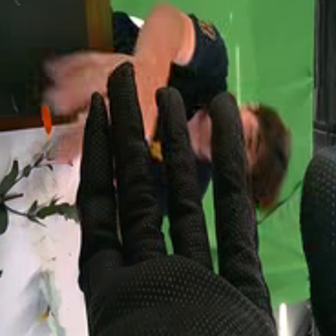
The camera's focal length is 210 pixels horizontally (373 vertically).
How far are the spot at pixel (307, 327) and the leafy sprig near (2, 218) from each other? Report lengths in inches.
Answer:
The vector from the spot at pixel (307, 327) to the leafy sprig near (2, 218) has a length of 114.3 inches.
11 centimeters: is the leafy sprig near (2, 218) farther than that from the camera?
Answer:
yes
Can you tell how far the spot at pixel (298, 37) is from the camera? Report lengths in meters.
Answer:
The z-distance from the camera to the spot at pixel (298, 37) is 1.288 meters.
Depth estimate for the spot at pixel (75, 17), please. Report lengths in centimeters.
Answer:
The z-distance from the camera to the spot at pixel (75, 17) is 30.0 centimeters.
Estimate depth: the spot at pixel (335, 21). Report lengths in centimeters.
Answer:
The camera is separated from the spot at pixel (335, 21) by 232.0 centimeters.
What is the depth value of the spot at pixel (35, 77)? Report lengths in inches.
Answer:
Looking through the camera, the spot at pixel (35, 77) is about 8.4 inches away.
